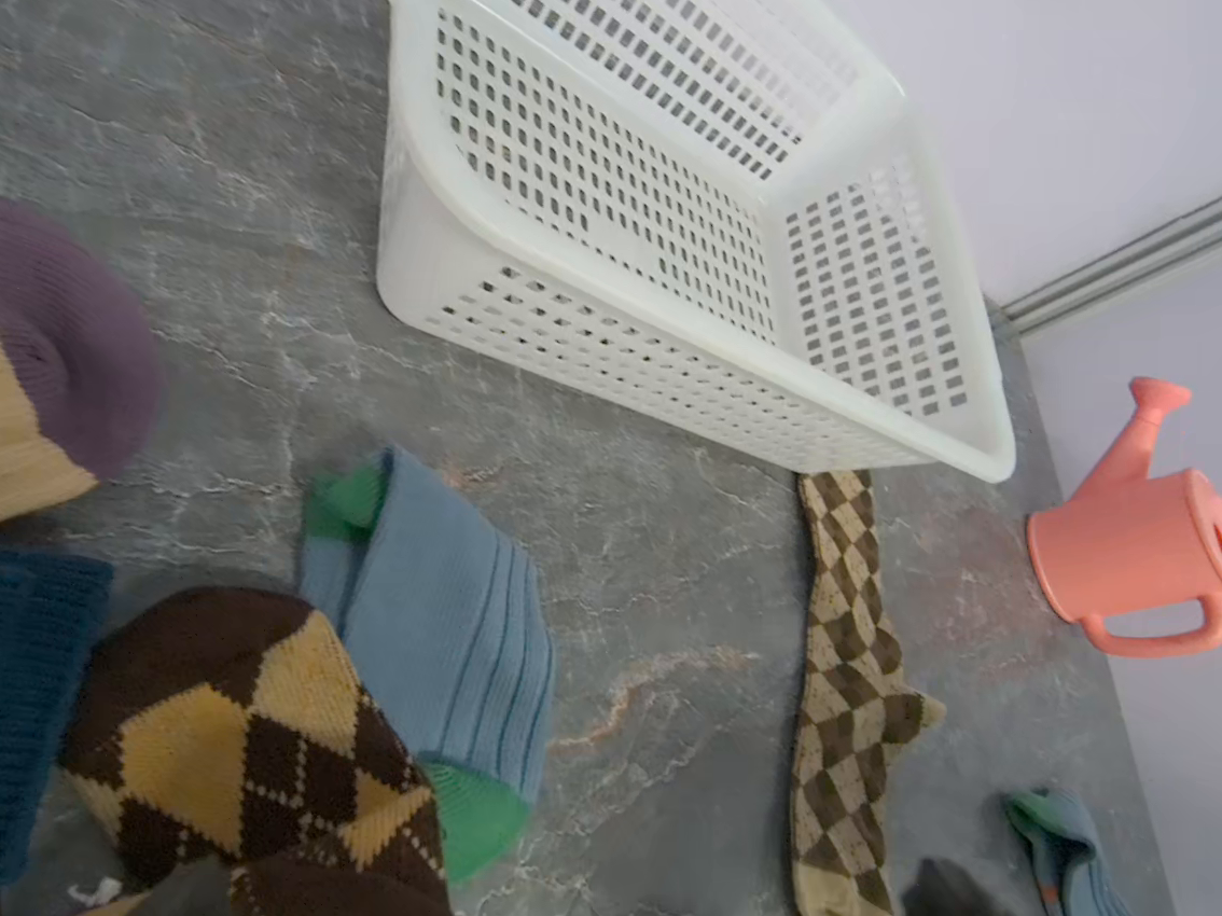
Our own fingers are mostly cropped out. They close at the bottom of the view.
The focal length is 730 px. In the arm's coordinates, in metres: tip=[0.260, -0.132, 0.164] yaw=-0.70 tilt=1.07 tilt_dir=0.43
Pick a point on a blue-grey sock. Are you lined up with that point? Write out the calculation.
Blue-grey sock: at (445, 618)
Spot straight below the gripper: (300, 891)
Error right in the image: about 0.053 m
Error up in the image: about 0.076 m
Image right, in the arm's axes = (cos(yaw), sin(yaw)) = (cos(-0.70), sin(-0.70)) = (0.765, -0.644)
Image up, in the arm's axes = (-sin(yaw), cos(yaw)) = (0.644, 0.765)
Move = error right * image right + error up * image up = 0.053 * (0.765, -0.644) + 0.076 * (0.644, 0.765) = (0.089, 0.024) m
Goal = tip + move = (0.260, -0.132) + (0.089, 0.024) = (0.349, -0.108) m
Distance to move = sqrt(0.089^2 + 0.024^2) = 0.092 m
Lined up (within 0.02 m)? 0.092 >= 0.02, so no
